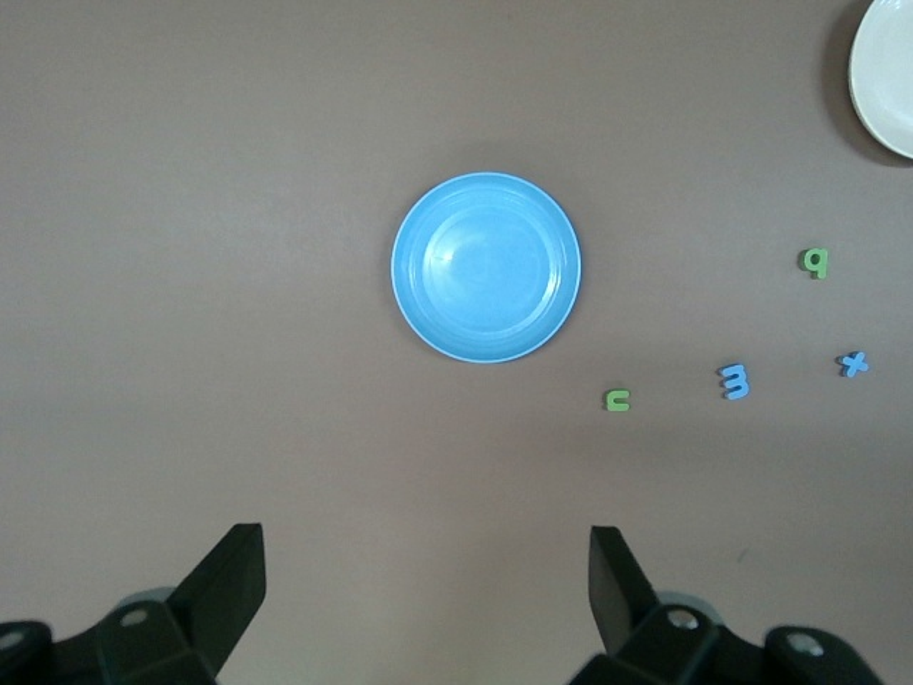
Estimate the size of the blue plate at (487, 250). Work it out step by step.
True size: about 19.8 cm
Opposite edges: (485, 173), (485, 361)
Apparent size = 361 - 173 = 188 px
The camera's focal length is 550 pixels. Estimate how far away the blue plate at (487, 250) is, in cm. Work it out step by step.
Distance = focal length * true size / apparent size = 550 * 19.8 / 188 = 57.9 cm
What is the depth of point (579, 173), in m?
0.594
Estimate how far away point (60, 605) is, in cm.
67.0
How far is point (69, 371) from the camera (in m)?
0.633
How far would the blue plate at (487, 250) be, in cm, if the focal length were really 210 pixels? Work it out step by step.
Distance = focal length * true size / apparent size = 210 * 19.8 / 188 = 22.1 cm
